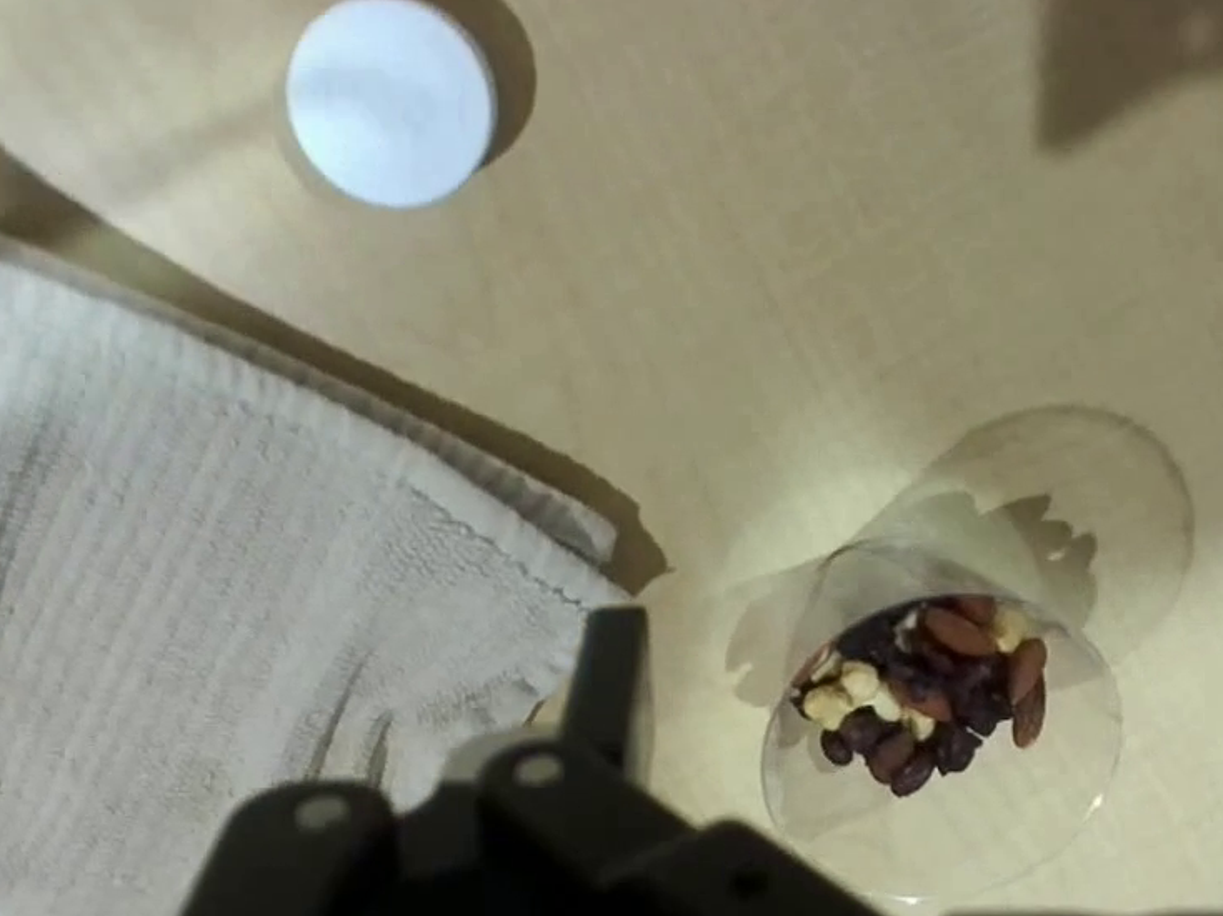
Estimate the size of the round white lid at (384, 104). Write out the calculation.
Physical size ≈ 4.5 cm
Endpoints: (317, 172), (462, 27)
Apparent size = √((462 - 317)² + (172 - 27)²) = 205 px
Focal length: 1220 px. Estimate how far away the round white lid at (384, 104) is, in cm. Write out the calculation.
Depth = focal length · physical size / apparent size = 1220 · 4.5 / 205 = 26.8 cm
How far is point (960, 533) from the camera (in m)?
0.34
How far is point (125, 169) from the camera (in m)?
0.28
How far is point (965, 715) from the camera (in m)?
0.32
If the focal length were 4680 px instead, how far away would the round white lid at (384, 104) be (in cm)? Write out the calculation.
Depth = focal length · physical size / apparent size = 4680 · 4.5 / 205 = 102.7 cm
